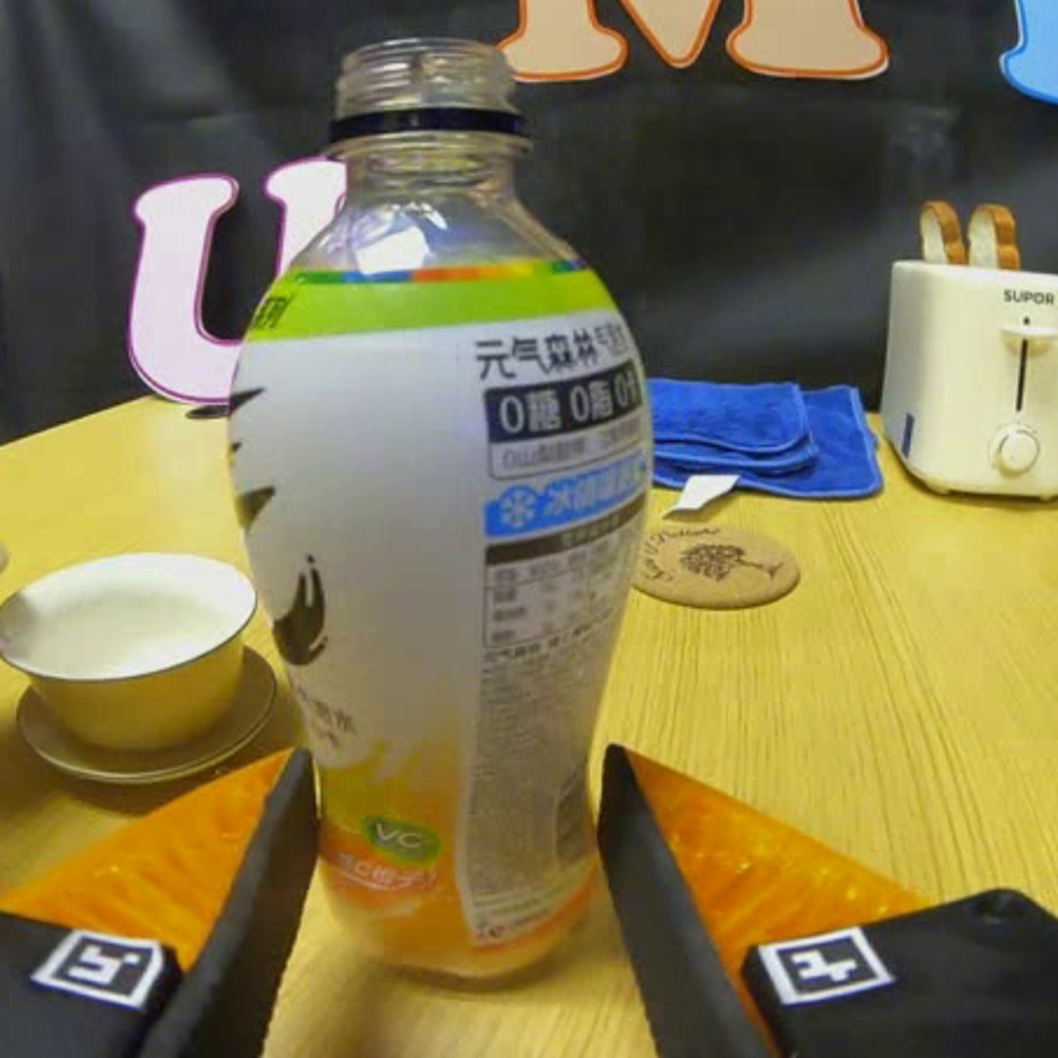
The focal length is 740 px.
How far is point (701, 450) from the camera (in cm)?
50.0
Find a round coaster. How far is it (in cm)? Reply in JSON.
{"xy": [712, 565], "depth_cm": 36.4}
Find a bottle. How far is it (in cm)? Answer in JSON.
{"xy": [443, 441], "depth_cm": 8.6}
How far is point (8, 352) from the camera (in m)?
0.837
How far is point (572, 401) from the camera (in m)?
0.090
